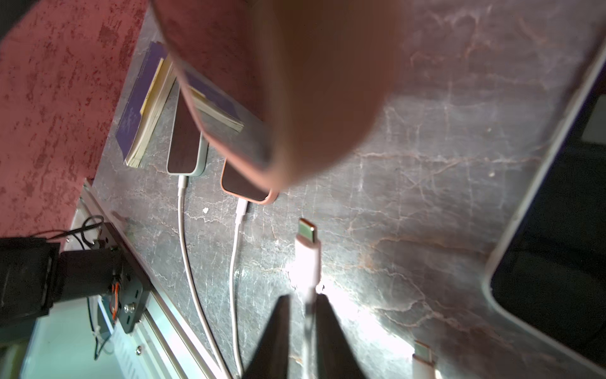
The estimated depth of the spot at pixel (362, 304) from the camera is 14.3 cm.
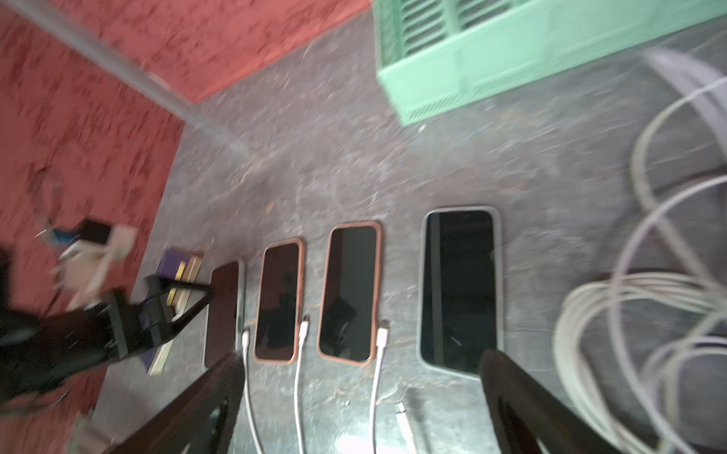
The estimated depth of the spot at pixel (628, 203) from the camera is 21.8 cm.
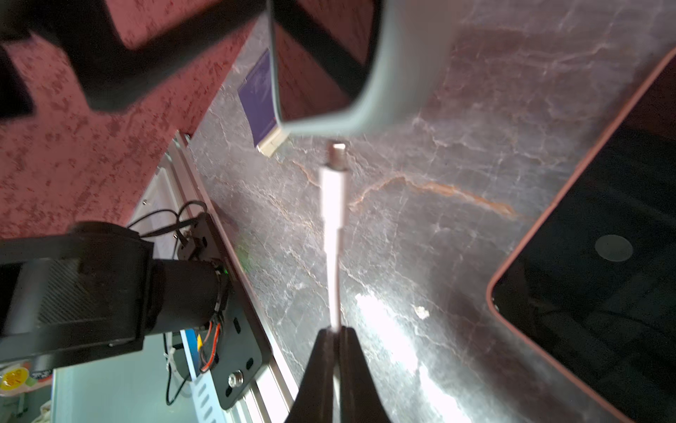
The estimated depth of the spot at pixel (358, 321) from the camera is 17.2 cm.
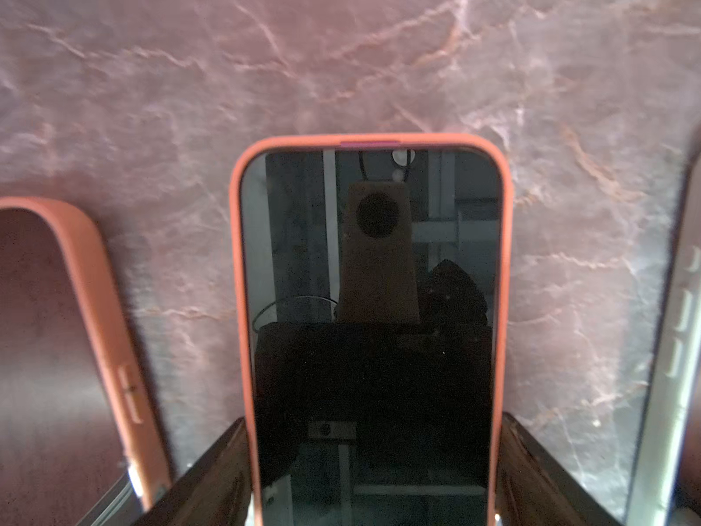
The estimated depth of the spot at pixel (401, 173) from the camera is 8.2 cm.
